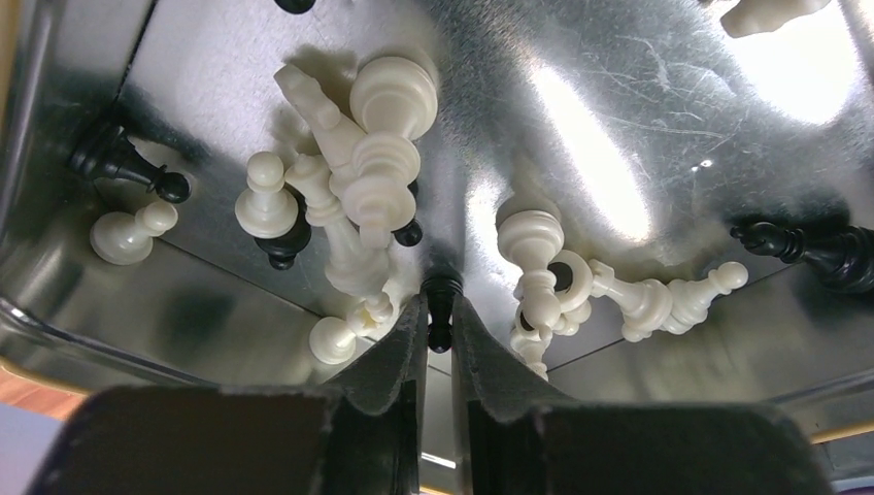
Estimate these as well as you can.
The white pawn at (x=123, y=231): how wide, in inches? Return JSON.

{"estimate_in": 0.5}

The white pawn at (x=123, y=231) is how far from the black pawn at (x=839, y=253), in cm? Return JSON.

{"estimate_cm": 19.9}

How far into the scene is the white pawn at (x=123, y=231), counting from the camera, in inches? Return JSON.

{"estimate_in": 4.8}

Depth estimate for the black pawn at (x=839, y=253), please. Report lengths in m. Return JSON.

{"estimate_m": 0.122}

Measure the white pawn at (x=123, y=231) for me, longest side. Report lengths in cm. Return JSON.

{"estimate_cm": 2.2}

